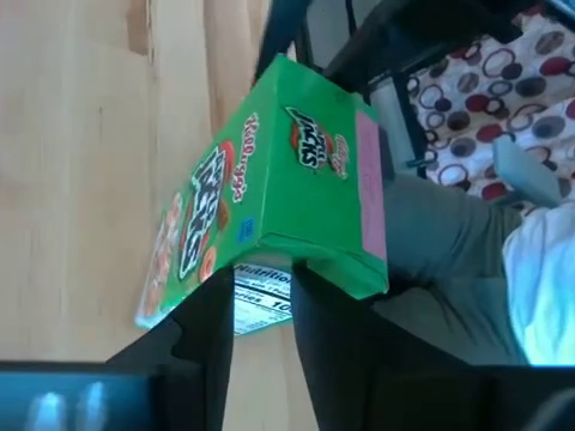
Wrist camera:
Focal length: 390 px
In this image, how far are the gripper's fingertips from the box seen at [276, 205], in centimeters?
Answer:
2.4 centimeters
